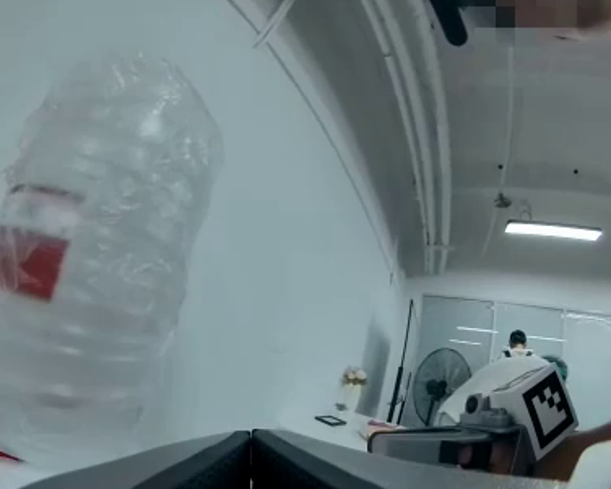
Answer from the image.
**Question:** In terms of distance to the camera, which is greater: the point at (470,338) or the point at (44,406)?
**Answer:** The point at (470,338) is further.

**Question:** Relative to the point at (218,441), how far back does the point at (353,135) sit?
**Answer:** Something like 5.6 ft.

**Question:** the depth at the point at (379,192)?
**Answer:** It's roughly 7.8 ft from the lens.

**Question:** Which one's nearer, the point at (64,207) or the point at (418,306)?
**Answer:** The point at (64,207) is nearer.

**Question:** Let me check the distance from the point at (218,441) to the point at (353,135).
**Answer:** Roughly 6.3 ft in a straight line.

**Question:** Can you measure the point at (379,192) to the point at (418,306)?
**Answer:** Close to 7.8 ft.

